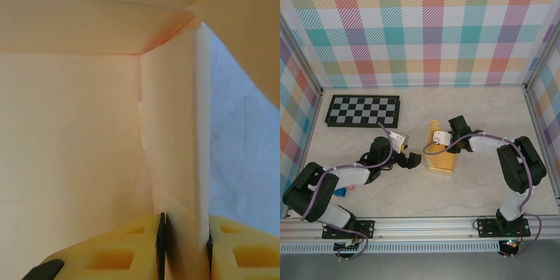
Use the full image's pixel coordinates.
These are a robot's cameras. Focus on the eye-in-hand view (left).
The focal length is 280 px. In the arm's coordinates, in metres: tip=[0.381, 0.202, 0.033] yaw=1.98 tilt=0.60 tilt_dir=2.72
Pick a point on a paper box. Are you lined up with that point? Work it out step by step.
Paper box: pixel (62, 153)
Where the gripper would land, going straight down: (159, 211)
Error right in the image ≈ -0.035 m
Error up in the image ≈ 0.026 m
Image right, in the arm's axes = (cos(yaw), sin(yaw)) = (cos(1.98), sin(1.98)) = (-0.398, 0.917)
Image up, in the arm's axes = (-sin(yaw), cos(yaw)) = (-0.917, -0.398)
Move = error right × image right + error up × image up = -0.035 × (-0.398, 0.917) + 0.026 × (-0.917, -0.398) = (-0.010, -0.042) m
New position = tip + move = (0.381, 0.202) + (-0.010, -0.042) = (0.371, 0.160) m
Length of the move = √((-0.010)² + (-0.042)²) = 0.043 m
Lined up (within 0.02 m)? 0.043 ≥ 0.02, so no
